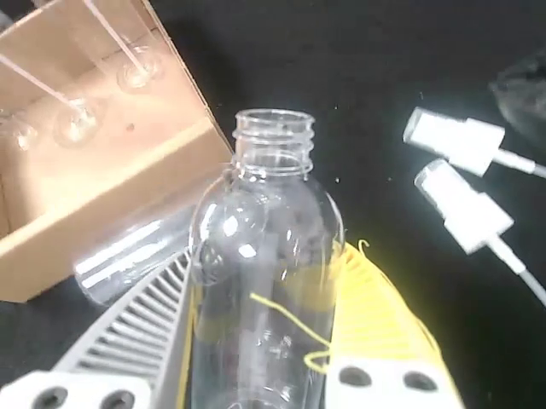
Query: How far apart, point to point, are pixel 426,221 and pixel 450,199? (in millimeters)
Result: 16 mm
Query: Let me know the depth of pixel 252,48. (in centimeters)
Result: 27.0 cm
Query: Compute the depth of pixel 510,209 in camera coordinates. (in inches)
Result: 7.2 in
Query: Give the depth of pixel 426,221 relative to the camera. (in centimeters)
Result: 19.3 cm
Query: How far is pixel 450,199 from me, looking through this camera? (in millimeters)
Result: 192 mm
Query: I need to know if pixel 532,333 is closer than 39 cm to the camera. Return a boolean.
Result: true
